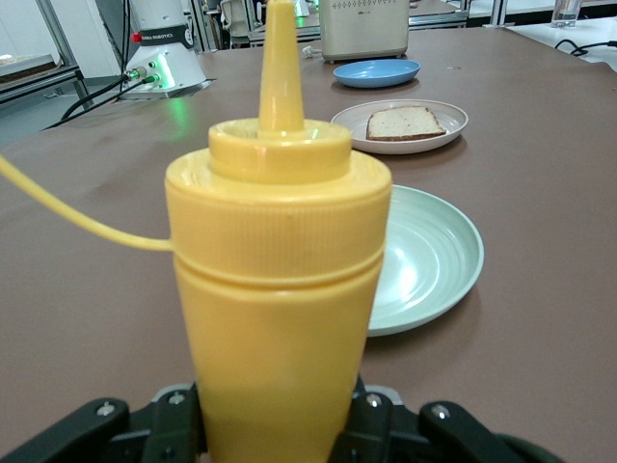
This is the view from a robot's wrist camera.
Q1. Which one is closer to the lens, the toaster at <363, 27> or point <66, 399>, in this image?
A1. Point <66, 399>

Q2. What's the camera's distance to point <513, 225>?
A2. 34.5 cm

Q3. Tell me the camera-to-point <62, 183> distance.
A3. 54.0 cm

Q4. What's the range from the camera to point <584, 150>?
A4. 45.6 cm

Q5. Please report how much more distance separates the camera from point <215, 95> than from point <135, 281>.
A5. 56.5 cm

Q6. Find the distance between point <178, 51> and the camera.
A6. 95.3 cm

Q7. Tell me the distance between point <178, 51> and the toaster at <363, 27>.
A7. 50.3 cm

